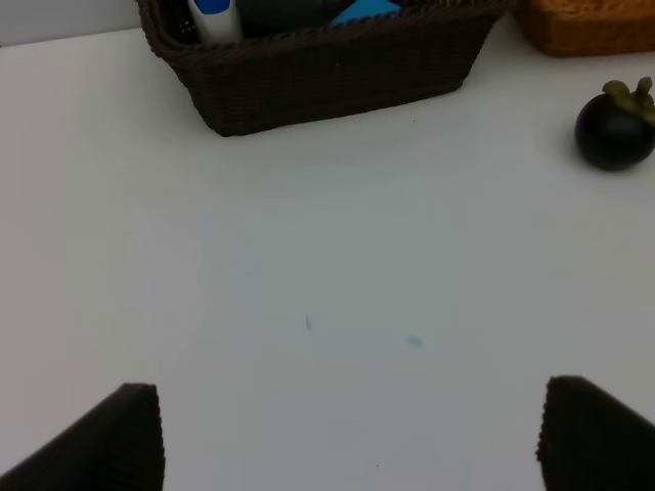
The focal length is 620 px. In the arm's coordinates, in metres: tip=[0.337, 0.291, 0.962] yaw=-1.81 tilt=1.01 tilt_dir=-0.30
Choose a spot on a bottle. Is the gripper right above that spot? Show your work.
Bottle: pixel (223, 25)
Where the gripper would land: below the image
Gap right in the image ~ -0.069 m
Gap up in the image ~ 0.379 m
Image right, in the arm's axes = (cos(yaw), sin(yaw)) = (cos(-1.81), sin(-1.81)) = (-0.237, -0.972)
Image up, in the arm's axes = (-sin(yaw), cos(yaw)) = (0.972, -0.237)
Move = gap right * image right + gap up * image up = -0.069 * (-0.237, -0.972) + 0.379 * (0.972, -0.237) = (0.385, -0.023) m
Target = tip + move = (0.337, 0.291) + (0.385, -0.023) = (0.722, 0.268) m
Length of the move = sqrt(0.385**2 + (-0.023)**2) = 0.386 m
Lined up (within 0.02 m)? 0.386 >= 0.02, so no
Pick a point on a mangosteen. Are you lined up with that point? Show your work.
Mangosteen: pixel (615, 127)
Where the gripper would land: below the image
Gap right in the image ~ 0.228 m
Gap up in the image ~ 0.293 m
Image right, in the arm's axes = (cos(yaw), sin(yaw)) = (cos(-1.81), sin(-1.81)) = (-0.237, -0.972)
Image up, in the arm's axes = (-sin(yaw), cos(yaw)) = (0.972, -0.237)
Move = gap right * image right + gap up * image up = 0.228 * (-0.237, -0.972) + 0.293 * (0.972, -0.237) = (0.231, -0.291) m
Target = tip + move = (0.337, 0.291) + (0.231, -0.291) = (0.568, 0.000) m
Length of the move = sqrt(0.231**2 + (-0.291)**2) = 0.372 m
Lined up (within 0.02 m)? 0.372 >= 0.02, so no
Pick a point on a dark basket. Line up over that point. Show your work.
Dark basket: pixel (362, 65)
Where the gripper would land: below the image
Gap right in the image ~ 0.041 m
Gap up in the image ~ 0.350 m
Image right, in the arm's axes = (cos(yaw), sin(yaw)) = (cos(-1.81), sin(-1.81)) = (-0.237, -0.972)
Image up, in the arm's axes = (-sin(yaw), cos(yaw)) = (0.972, -0.237)
Move = gap right * image right + gap up * image up = 0.041 * (-0.237, -0.972) + 0.350 * (0.972, -0.237) = (0.330, -0.123) m
Target = tip + move = (0.337, 0.291) + (0.330, -0.123) = (0.667, 0.168) m
Length of the move = sqrt(0.330**2 + (-0.123)**2) = 0.352 m
Lined up to begin with (within 0.02 m)? 0.352 >= 0.02, so no
